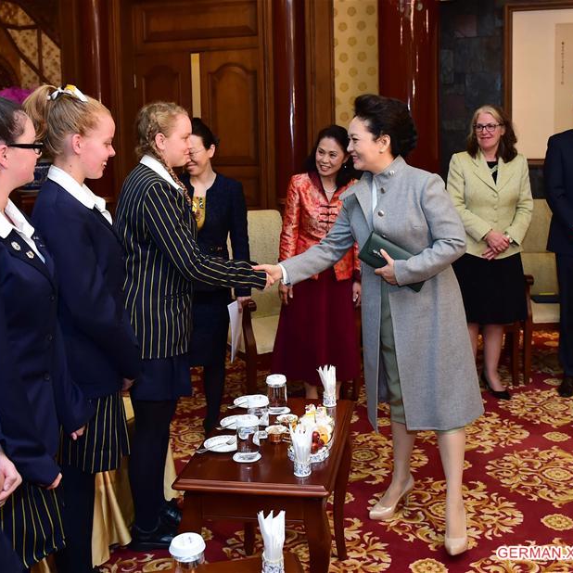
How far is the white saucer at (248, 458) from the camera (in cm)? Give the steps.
Opposite edges: (232, 457), (261, 457)
Actual size ≈ 9.3 cm
Size in the image = 261 - 232 = 29 px
Focal length ≈ 800 px
Depth = focal length × actual size / size in the image = 800 × 9.3 / 29 = 256.6 cm
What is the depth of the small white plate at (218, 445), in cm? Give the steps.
Opposite edges: (203, 445), (236, 442)
Actual size ≈ 11.4 cm
Size in the image = √((236 - 203)² + (445 - 442)²) = 33 px
Depth = focal length × actual size / size in the image = 800 × 11.4 / 33 = 276.4 cm
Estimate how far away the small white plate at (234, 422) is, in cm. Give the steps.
Opposite edges: (223, 417), (250, 415)
Actual size ≈ 9.5 cm
Size in the image = √((250 - 223)² + (417 - 415)²) = 27 px
Depth = focal length × actual size / size in the image = 800 × 9.5 / 27 = 281.5 cm
